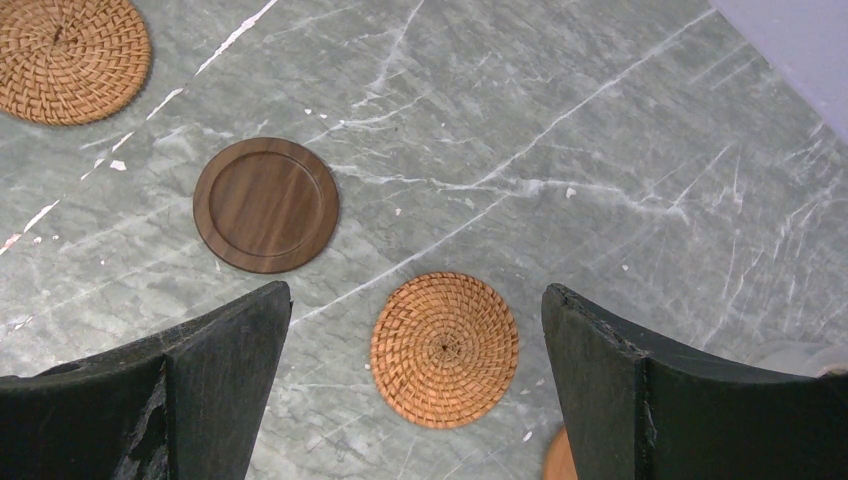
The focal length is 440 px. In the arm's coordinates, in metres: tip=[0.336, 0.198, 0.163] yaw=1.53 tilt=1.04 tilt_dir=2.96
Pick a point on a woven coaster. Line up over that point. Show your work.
Woven coaster: at (446, 334)
Going straight down, the gripper lands at: (370, 298)
Gap right in the image ≈ 0.052 m
Gap up in the image ≈ -0.025 m
Image right, in the arm's axes = (cos(yaw), sin(yaw)) = (cos(1.53), sin(1.53)) = (0.041, 0.999)
Image up, in the arm's axes = (-sin(yaw), cos(yaw)) = (-0.999, 0.041)
Move = gap right × image right + gap up × image up = 0.052 × (0.041, 0.999) + (-0.025) × (-0.999, 0.041) = (0.027, 0.051) m
New position = tip + move = (0.336, 0.198) + (0.027, 0.051) = (0.363, 0.249) m
Length of the move = √(0.027² + 0.051²) = 0.058 m
Lined up before moving (within 0.02 m)? 0.058 ≥ 0.02, so no
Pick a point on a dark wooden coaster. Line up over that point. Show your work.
Dark wooden coaster: at (266, 194)
Going straight down, the gripper lands at: (370, 298)
Gap right in the image ≈ -0.071 m
Gap up in the image ≈ 0.066 m
Image right, in the arm's axes = (cos(yaw), sin(yaw)) = (cos(1.53), sin(1.53)) = (0.041, 0.999)
Image up, in the arm's axes = (-sin(yaw), cos(yaw)) = (-0.999, 0.041)
Move = gap right × image right + gap up × image up = -0.071 × (0.041, 0.999) + 0.066 × (-0.999, 0.041) = (-0.069, -0.068) m
New position = tip + move = (0.336, 0.198) + (-0.069, -0.068) = (0.267, 0.130) m
Length of the move = √((-0.069)² + (-0.068)²) = 0.097 m
Lined up before moving (within 0.02 m)? 0.097 ≥ 0.02, so no
